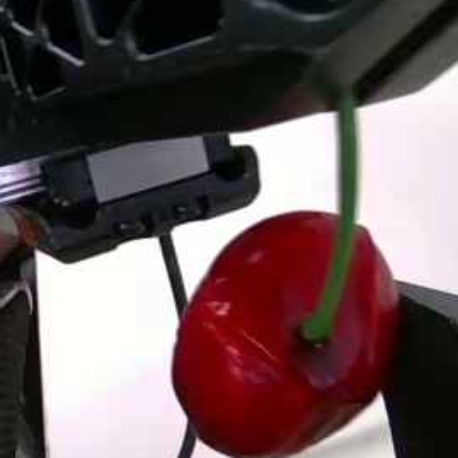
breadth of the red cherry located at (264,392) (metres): 0.029
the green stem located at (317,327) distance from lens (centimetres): 7.2
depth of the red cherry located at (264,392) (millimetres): 74
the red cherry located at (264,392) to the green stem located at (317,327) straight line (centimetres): 0.9
